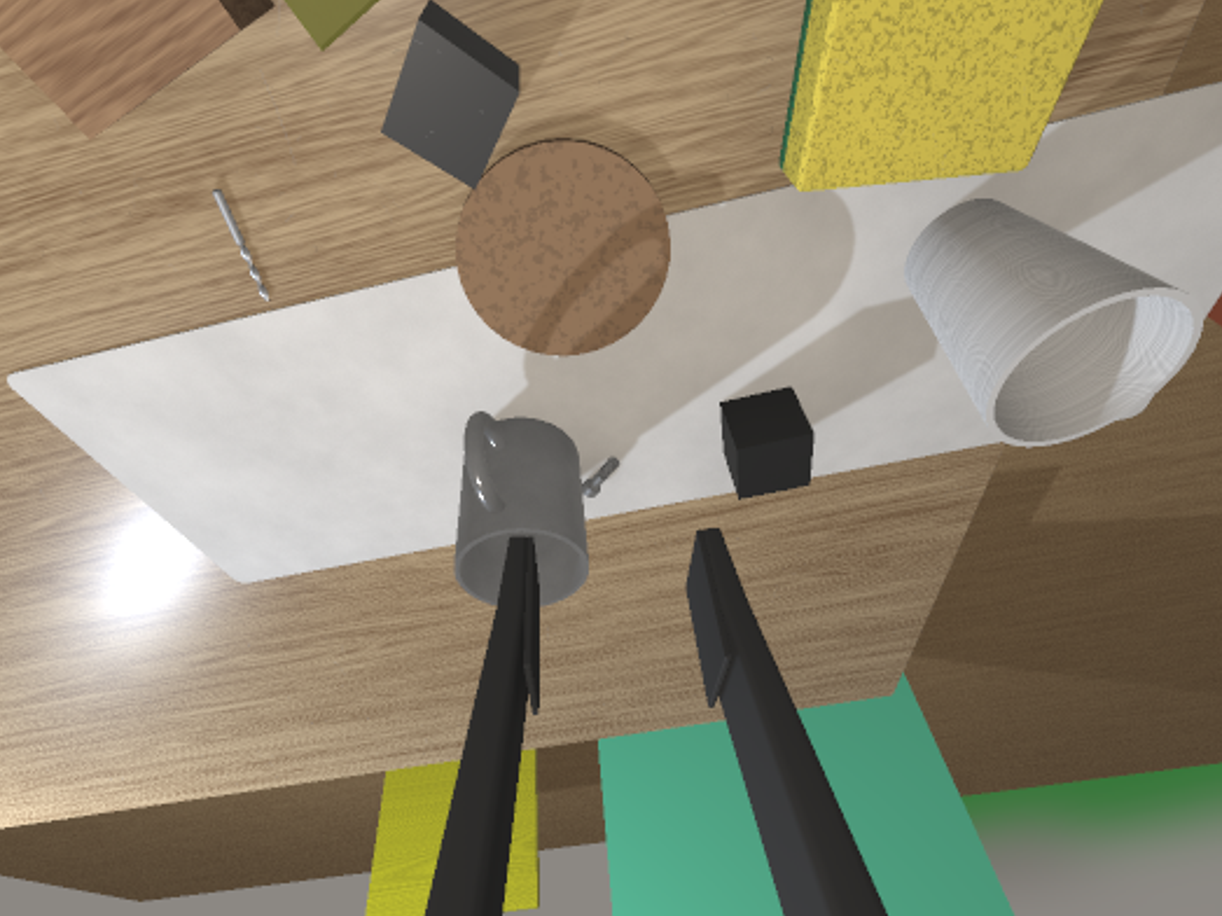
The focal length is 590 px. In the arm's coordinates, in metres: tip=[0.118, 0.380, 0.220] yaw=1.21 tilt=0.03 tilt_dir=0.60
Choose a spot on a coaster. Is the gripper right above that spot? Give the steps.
Coaster: at (561, 246)
Going straight down, the gripper lands at: (571, 231)
Gap right in the picture: about -0.005 m
Gap up in the picture: about -0.007 m
Picture right, in the arm's axes = (cos(yaw), sin(yaw)) = (cos(1.21), sin(1.21)) = (0.353, 0.936)
Picture up, in the arm's axes = (-sin(yaw), cos(yaw)) = (-0.936, 0.353)
Move = gap right * picture right + gap up * picture up = -0.005 * (0.353, 0.936) + (-0.007) * (-0.936, 0.353) = (0.005, -0.007) m
Goal = tip + move = (0.118, 0.380) + (0.005, -0.007) = (0.123, 0.373) m
Length of the move = sqrt(0.005^2 + (-0.007)^2) = 0.009 m
Lined up (within 0.02 m)? 0.009 < 0.02, so yes
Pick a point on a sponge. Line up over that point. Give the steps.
Sponge: at (933, 71)
Going straight down, the gripper lands at: (571, 231)
Gap right in the picture: about 0.133 m
Gap up in the picture: about 0.062 m
Picture right, in the arm's axes = (cos(yaw), sin(yaw)) = (cos(1.21), sin(1.21)) = (0.353, 0.936)
Picture up, in the arm's axes = (-sin(yaw), cos(yaw)) = (-0.936, 0.353)
Move = gap right * picture right + gap up * picture up = 0.133 * (0.353, 0.936) + 0.062 * (-0.936, 0.353) = (-0.011, 0.146) m
Goal = tip + move = (0.118, 0.380) + (-0.011, 0.146) = (0.107, 0.526) m
Length of the move = sqrt((-0.011)^2 + 0.146^2) = 0.146 m
Already lined up (within 0.02 m)? 0.146 >= 0.02, so no
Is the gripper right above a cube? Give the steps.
Cube: at (452, 96)
Going straight down, the gripper lands at: (571, 231)
Gap right in the picture: about -0.042 m
Gap up in the picture: about 0.061 m
Picture right, in the arm's axes = (cos(yaw), sin(yaw)) = (cos(1.21), sin(1.21)) = (0.353, 0.936)
Picture up, in the arm's axes = (-sin(yaw), cos(yaw)) = (-0.936, 0.353)
Move = gap right * picture right + gap up * picture up = -0.042 * (0.353, 0.936) + 0.061 * (-0.936, 0.353) = (-0.072, -0.018) m
Goal = tip + move = (0.118, 0.380) + (-0.072, -0.018) = (0.046, 0.362) m
Length of the move = sqrt((-0.072)^2 + (-0.018)^2) = 0.074 m
Lined up (within 0.02 m)? 0.074 >= 0.02, so no
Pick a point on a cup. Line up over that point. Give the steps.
Cup: at (1024, 295)
Going straight down, the gripper lands at: (571, 231)
Gap right in the picture: about 0.170 m
Gap up in the picture: about 0.002 m
Picture right, in the arm's axes = (cos(yaw), sin(yaw)) = (cos(1.21), sin(1.21)) = (0.353, 0.936)
Picture up, in the arm's axes = (-sin(yaw), cos(yaw)) = (-0.936, 0.353)
Move = gap right * picture right + gap up * picture up = 0.170 * (0.353, 0.936) + 0.002 * (-0.936, 0.353) = (0.058, 0.160) m
Goal = tip + move = (0.118, 0.380) + (0.058, 0.160) = (0.176, 0.540) m
Length of the move = sqrt(0.058^2 + 0.160^2) = 0.170 m
Already lined up (within 0.02 m)? 0.170 >= 0.02, so no
